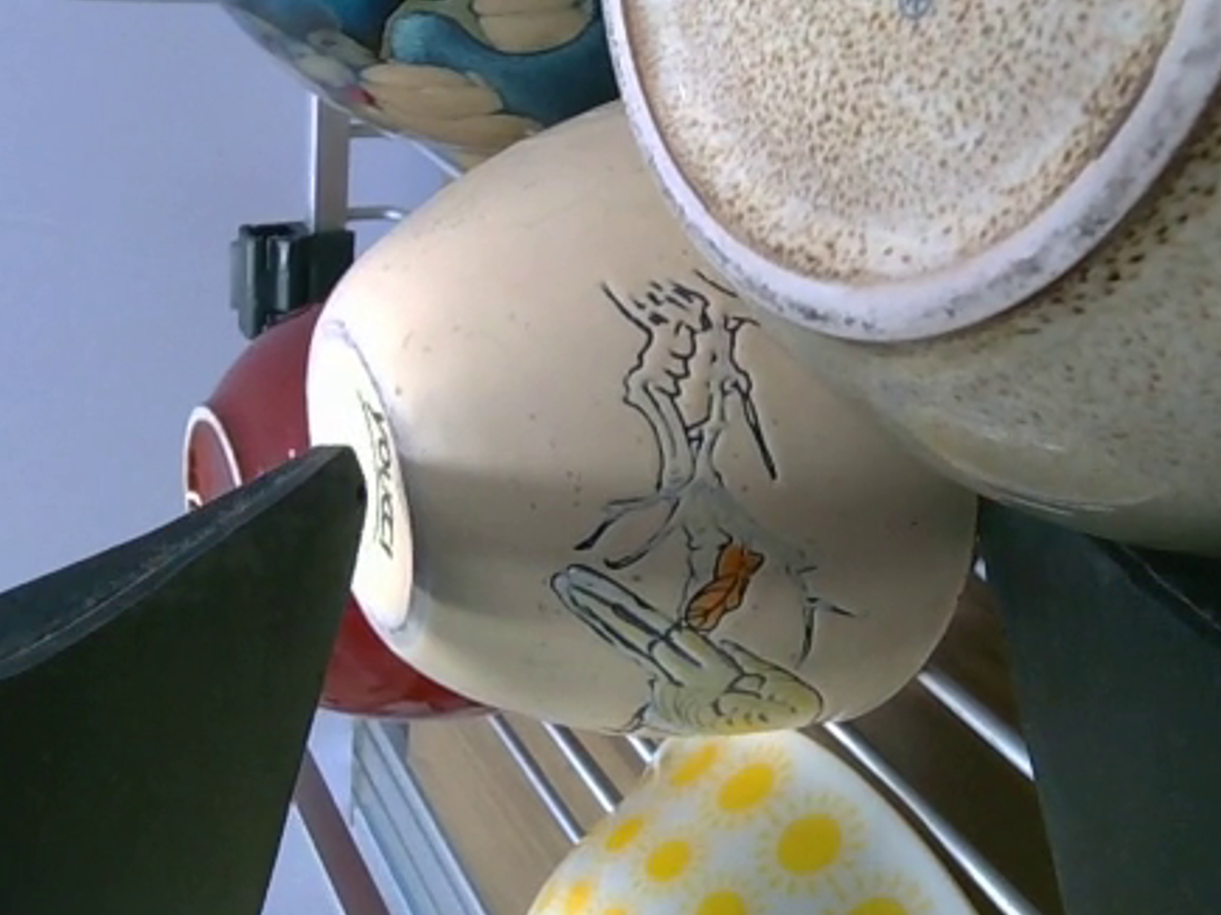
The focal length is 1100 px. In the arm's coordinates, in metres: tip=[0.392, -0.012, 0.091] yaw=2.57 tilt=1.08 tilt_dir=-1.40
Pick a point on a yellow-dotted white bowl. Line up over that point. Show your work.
Yellow-dotted white bowl: at (750, 874)
Spot straight below the gripper: (664, 477)
Offset right in the picture ≈ 0.003 m
Offset up in the picture ≈ -0.065 m
Picture right, in the arm's axes = (cos(yaw), sin(yaw)) = (cos(2.57), sin(2.57)) = (-0.841, 0.541)
Picture up, in the arm's axes = (-sin(yaw), cos(yaw)) = (-0.541, -0.841)
Move = offset right * picture right + offset up * picture up = 0.003 * (-0.841, 0.541) + (-0.065) * (-0.541, -0.841) = (0.033, 0.056) m
New position = tip + move = (0.392, -0.012) + (0.033, 0.056) = (0.425, 0.044) m
Length of the move = sqrt(0.033^2 + 0.056^2) = 0.065 m
Lined up before moving (within 0.02 m)? 0.065 >= 0.02, so no
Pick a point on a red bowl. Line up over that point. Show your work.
Red bowl: at (245, 430)
Spot straight below the gripper: (664, 477)
Offset right in the picture ≈ -0.126 m
Offset up in the picture ≈ -0.015 m (measured in the arm's xy plane; from this camera angle, the point appears above the landing spot)
Picture right, in the arm's axes = (cos(yaw), sin(yaw)) = (cos(2.57), sin(2.57)) = (-0.841, 0.541)
Picture up, in the arm's axes = (-sin(yaw), cos(yaw)) = (-0.541, -0.841)
Move = offset right * picture right + offset up * picture up = -0.126 * (-0.841, 0.541) + (-0.015) * (-0.541, -0.841) = (0.114, -0.056) m
New position = tip + move = (0.392, -0.012) + (0.114, -0.056) = (0.506, -0.068) m
Length of the move = sqrt(0.114^2 + (-0.056)^2) = 0.127 m
Lined up before moving (within 0.02 m)? 0.127 >= 0.02, so no
